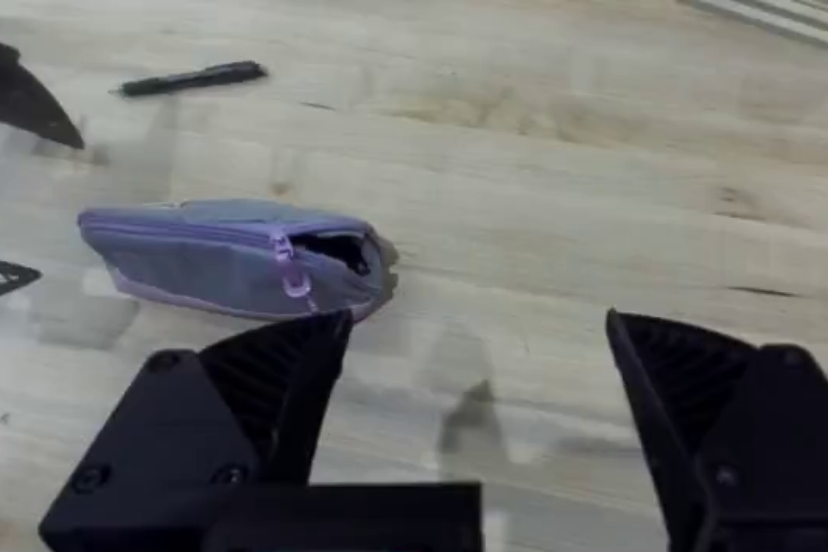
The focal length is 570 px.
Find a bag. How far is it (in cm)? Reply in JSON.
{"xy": [235, 257], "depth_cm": 38.4}
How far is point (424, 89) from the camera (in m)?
0.513
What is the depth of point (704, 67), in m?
0.504
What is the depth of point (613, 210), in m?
0.471
